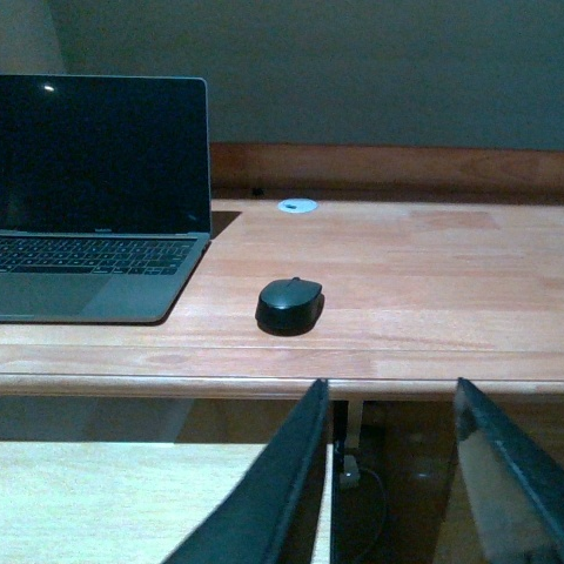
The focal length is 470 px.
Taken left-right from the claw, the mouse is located 0.060 m to the left.
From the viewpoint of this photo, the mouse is 0.446 m away.
